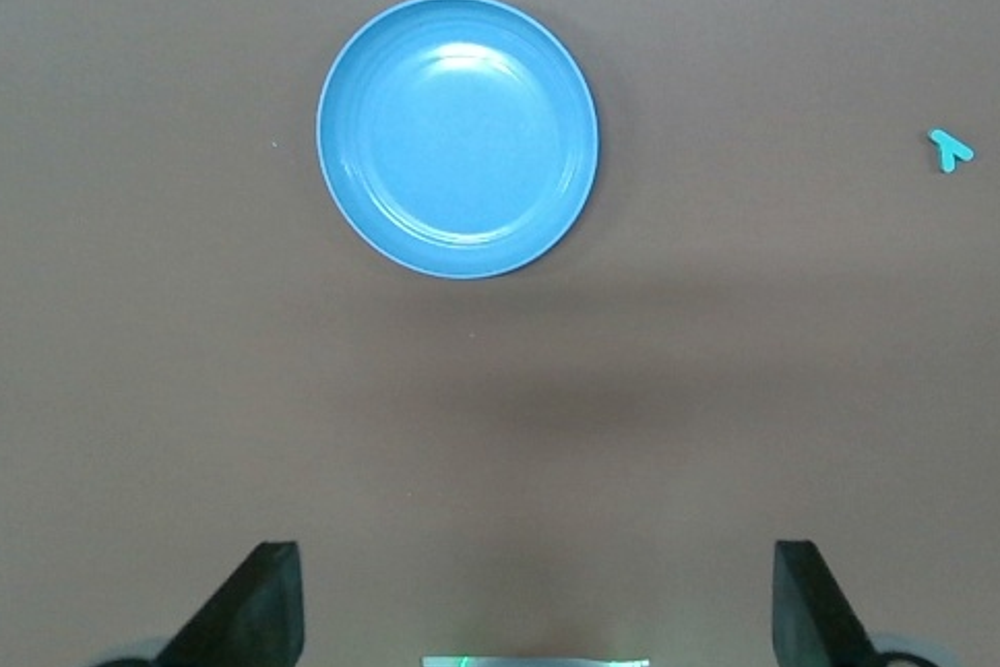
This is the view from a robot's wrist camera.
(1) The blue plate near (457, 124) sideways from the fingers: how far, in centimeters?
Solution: Left: 8.5 centimeters
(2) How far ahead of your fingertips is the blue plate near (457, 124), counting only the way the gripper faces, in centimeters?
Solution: 41.8 centimeters
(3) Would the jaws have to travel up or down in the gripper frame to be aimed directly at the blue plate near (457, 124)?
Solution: Up
